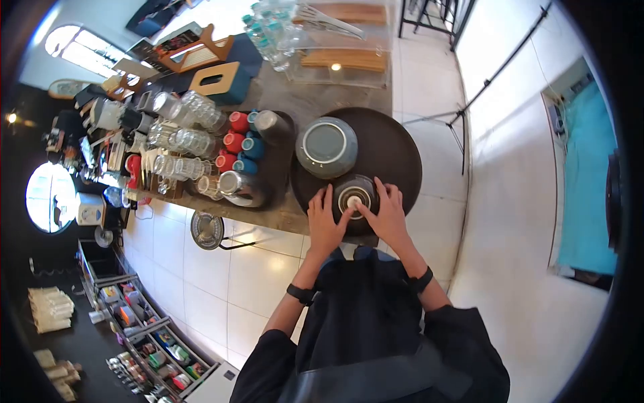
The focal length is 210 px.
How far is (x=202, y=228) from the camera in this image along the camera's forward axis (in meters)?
1.202

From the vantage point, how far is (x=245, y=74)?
0.627 meters

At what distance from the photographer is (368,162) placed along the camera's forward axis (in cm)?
50.1

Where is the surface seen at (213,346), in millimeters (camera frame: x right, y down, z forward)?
(-1060, 1582, 1658)

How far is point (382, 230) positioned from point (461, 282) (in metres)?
1.073

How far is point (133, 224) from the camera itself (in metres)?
2.093

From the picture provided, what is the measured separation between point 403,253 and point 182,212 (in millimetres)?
2087

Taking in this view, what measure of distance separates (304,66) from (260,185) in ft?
1.370

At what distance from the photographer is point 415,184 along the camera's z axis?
46.6cm

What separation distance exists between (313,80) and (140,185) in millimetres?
863

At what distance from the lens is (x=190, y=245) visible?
1.795m

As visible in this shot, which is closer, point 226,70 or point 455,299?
point 226,70

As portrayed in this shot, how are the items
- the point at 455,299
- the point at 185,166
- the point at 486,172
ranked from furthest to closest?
1. the point at 455,299
2. the point at 486,172
3. the point at 185,166

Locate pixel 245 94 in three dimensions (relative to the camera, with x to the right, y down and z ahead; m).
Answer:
(-0.228, -0.376, 0.628)

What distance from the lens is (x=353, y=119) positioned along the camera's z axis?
1.740ft

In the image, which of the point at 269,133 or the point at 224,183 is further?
the point at 269,133

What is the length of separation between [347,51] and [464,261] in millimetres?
1355

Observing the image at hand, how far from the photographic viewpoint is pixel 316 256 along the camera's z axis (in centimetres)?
44.5

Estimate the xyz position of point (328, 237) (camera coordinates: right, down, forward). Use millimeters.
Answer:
(41, 79, 455)

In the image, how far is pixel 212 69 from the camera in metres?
0.555

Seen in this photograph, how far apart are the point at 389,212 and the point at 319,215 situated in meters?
0.160

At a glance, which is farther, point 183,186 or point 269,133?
point 183,186

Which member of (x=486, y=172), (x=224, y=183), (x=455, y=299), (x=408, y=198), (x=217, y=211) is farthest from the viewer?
(x=455, y=299)
